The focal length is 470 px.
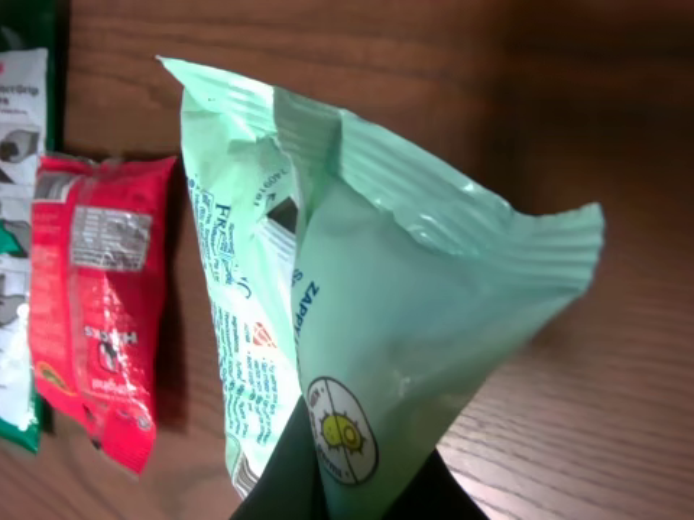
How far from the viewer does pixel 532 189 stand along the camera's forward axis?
18.5 cm

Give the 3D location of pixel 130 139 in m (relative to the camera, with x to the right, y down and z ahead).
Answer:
(-0.126, -0.071, 0.272)

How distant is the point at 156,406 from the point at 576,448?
0.22 metres

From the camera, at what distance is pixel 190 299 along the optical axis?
0.26m

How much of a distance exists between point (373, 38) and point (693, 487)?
0.22m

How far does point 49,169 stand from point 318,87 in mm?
177

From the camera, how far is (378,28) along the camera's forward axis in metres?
0.21

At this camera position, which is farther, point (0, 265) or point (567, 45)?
point (0, 265)

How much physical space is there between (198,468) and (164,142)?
0.18 meters

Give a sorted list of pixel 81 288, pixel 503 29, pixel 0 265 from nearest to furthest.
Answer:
pixel 503 29 < pixel 81 288 < pixel 0 265

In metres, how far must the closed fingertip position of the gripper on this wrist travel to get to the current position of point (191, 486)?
0.21

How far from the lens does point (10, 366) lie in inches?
11.77

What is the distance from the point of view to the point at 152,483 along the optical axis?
0.901 feet

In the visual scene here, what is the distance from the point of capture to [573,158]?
178 millimetres

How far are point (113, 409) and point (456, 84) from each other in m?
0.24

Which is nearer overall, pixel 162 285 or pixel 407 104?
pixel 407 104

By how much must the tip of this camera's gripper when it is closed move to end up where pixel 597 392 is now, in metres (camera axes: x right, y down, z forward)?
(0.096, 0.016, 0.083)

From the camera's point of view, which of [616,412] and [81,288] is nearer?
[616,412]

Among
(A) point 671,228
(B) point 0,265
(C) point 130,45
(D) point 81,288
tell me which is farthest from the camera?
(B) point 0,265

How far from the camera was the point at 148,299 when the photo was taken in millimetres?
249

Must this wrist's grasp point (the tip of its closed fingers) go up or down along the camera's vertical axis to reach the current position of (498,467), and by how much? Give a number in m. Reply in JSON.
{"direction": "down", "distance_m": 0.051}

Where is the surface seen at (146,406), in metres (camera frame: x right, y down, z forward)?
(-0.105, 0.077, 0.244)

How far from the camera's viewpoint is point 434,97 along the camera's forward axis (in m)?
0.20

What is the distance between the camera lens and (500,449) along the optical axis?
19.3cm

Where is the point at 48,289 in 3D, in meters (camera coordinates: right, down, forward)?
(-0.164, 0.016, 0.255)

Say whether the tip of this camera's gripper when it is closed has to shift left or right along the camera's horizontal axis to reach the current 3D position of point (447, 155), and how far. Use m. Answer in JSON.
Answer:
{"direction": "right", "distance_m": 0.043}

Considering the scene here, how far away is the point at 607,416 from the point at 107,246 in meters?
0.23
